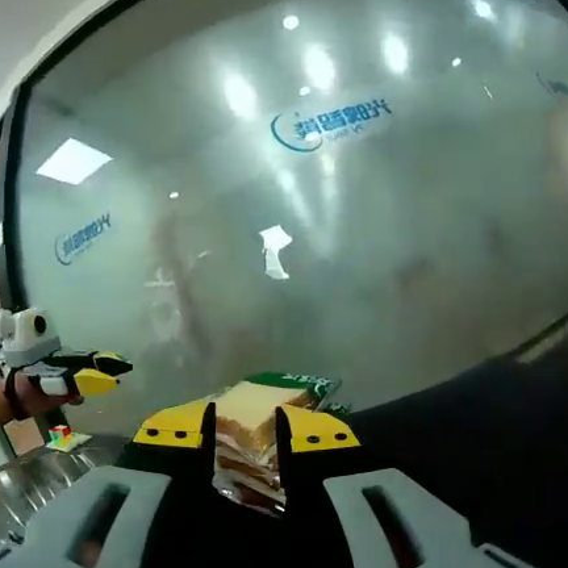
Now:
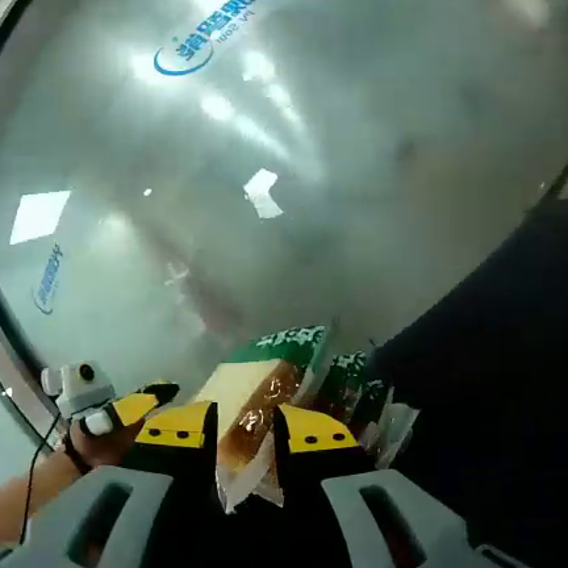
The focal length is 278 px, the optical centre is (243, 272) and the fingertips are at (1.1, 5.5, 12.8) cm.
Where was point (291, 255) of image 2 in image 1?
[277, 308]
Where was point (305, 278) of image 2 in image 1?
[282, 334]
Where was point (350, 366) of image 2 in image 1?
[337, 410]
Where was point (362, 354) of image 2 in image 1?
[345, 406]
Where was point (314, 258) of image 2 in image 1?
[296, 320]
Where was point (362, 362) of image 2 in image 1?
[344, 411]
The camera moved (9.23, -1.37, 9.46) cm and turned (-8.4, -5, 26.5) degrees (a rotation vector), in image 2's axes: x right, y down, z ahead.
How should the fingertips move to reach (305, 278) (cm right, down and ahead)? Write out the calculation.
Match in image 1: (282, 334)
Lens distortion: too large to triangulate
Estimated depth ≈ 38.2 cm
Right of the camera ≈ 8.8 cm
Down from the camera ≈ 0.8 cm
Offset = (right, down, depth) - fingertips = (8.8, 0.8, 38.2) - (1.1, 5.5, 12.8) = (7.7, -4.7, 25.4) cm
Is that point where the fingertips would close? no
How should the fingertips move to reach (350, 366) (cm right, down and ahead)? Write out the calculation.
Match in image 1: (337, 410)
Lens distortion: too large to triangulate
Estimated depth ≈ 15.3 cm
Right of the camera ≈ 6.5 cm
Down from the camera ≈ 5.7 cm
Offset = (right, down, depth) - fingertips = (6.5, 5.7, 15.3) - (1.1, 5.5, 12.8) = (5.4, 0.2, 2.5) cm
Is that point where the fingertips would close? no
